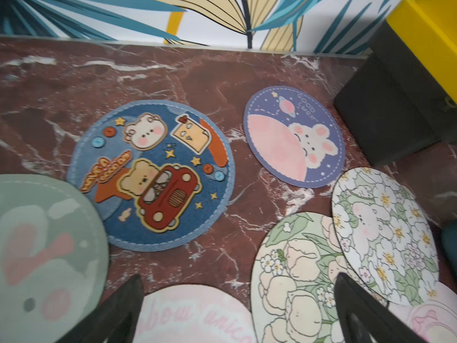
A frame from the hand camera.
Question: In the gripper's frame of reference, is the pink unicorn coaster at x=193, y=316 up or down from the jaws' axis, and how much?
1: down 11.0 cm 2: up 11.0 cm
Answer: 1

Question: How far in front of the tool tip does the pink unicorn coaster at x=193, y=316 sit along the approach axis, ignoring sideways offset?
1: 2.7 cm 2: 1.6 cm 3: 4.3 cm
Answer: 3

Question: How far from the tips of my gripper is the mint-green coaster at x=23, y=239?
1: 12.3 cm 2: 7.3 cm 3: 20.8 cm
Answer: 3

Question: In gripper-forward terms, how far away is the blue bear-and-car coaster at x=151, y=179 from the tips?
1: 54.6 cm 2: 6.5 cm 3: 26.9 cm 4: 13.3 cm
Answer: 4

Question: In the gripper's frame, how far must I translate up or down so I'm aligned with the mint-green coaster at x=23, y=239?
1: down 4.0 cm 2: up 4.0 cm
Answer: 1

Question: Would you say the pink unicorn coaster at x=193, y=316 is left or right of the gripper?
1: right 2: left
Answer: 2

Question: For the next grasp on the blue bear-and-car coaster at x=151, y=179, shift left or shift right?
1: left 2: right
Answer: 1

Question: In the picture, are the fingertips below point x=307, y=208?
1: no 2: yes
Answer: 2

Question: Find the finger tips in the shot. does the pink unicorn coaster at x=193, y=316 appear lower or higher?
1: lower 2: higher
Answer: 1

